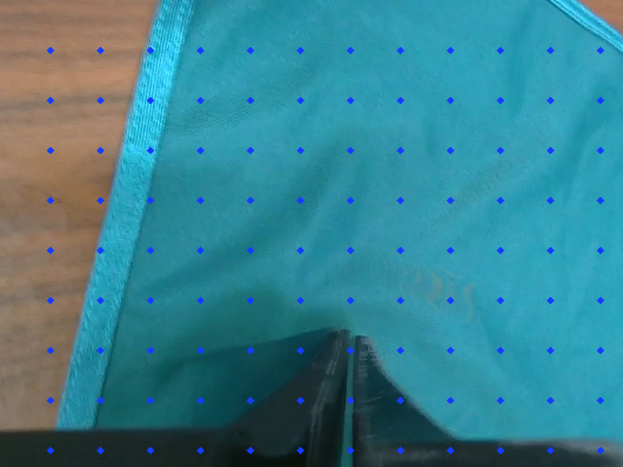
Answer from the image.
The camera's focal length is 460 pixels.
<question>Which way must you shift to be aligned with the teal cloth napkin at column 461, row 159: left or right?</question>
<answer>right</answer>
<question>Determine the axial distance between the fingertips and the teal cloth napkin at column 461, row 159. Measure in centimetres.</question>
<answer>6.7</answer>
